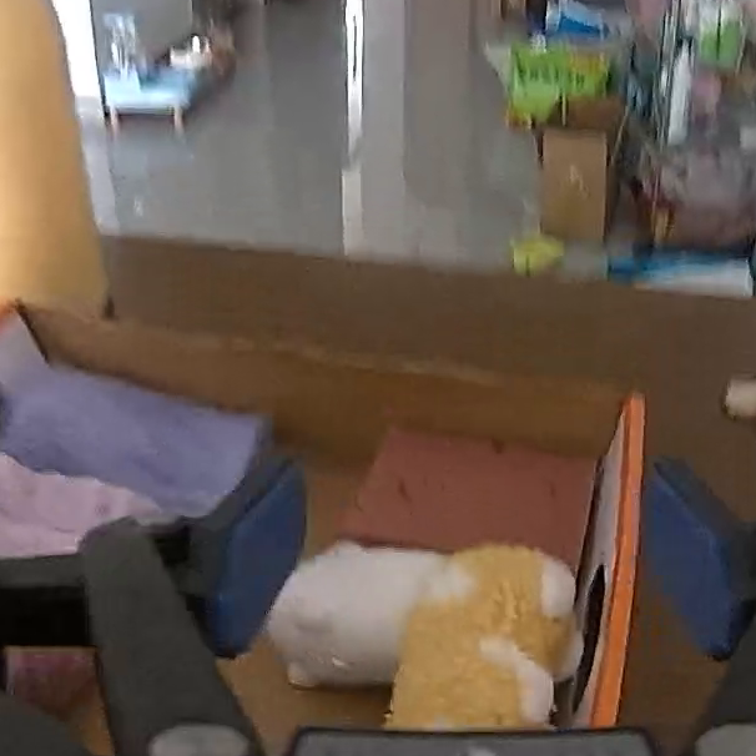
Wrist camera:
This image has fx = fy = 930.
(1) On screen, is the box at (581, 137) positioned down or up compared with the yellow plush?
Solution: up
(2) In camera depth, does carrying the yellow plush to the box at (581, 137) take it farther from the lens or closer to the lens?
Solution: farther
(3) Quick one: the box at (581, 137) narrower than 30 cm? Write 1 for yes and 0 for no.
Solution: 1
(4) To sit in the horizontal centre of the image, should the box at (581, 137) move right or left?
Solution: left
